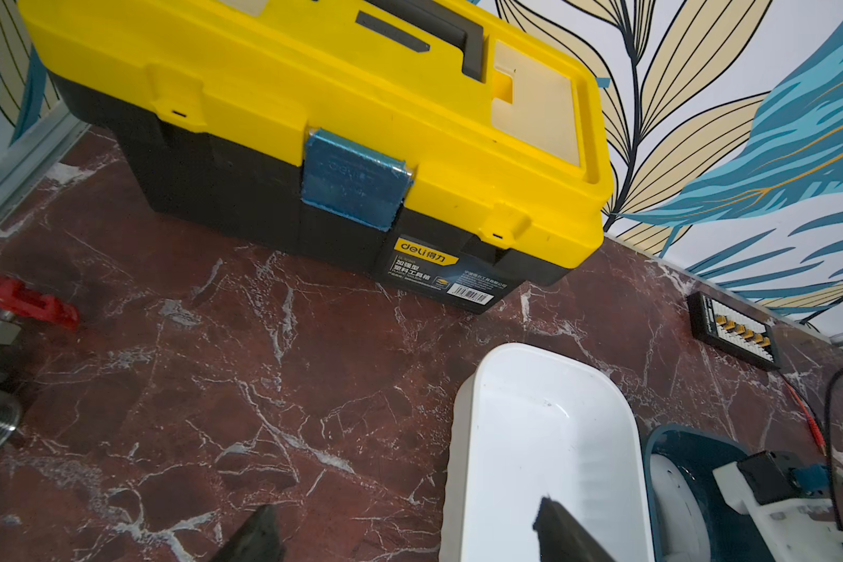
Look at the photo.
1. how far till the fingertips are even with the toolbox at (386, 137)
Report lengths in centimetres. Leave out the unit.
16.8
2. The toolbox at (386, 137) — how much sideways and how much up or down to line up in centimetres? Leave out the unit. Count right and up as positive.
-1.3, 8.2
